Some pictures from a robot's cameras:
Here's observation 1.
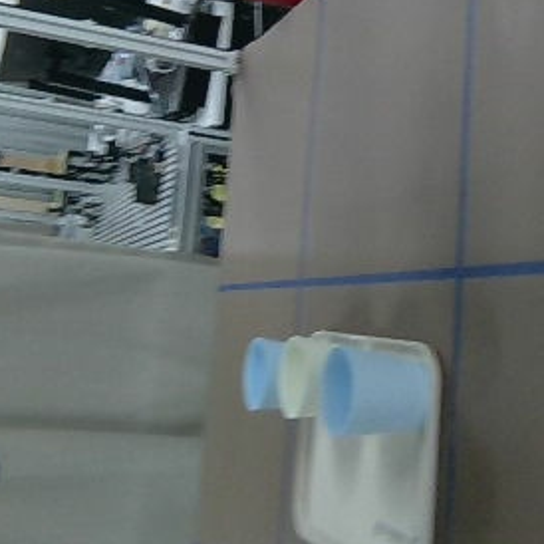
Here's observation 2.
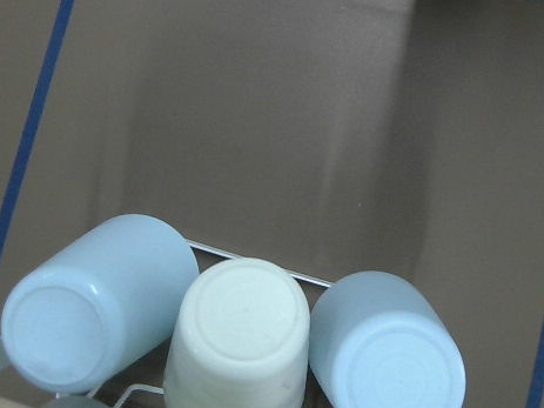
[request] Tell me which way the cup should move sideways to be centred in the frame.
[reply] right
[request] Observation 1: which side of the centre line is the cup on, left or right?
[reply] right
